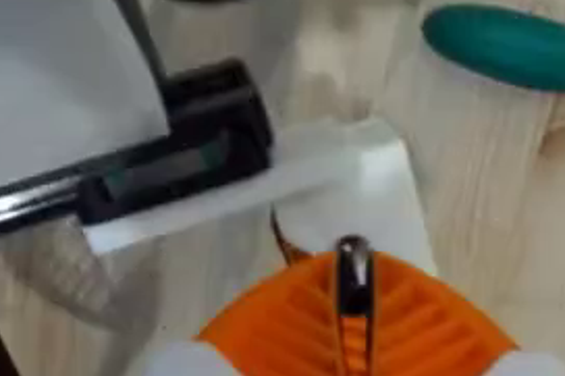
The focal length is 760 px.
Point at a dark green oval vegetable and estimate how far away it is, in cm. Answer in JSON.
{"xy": [509, 44], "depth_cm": 35.2}
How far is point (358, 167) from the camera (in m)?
0.201
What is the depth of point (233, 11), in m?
0.357
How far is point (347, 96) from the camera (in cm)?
37.9
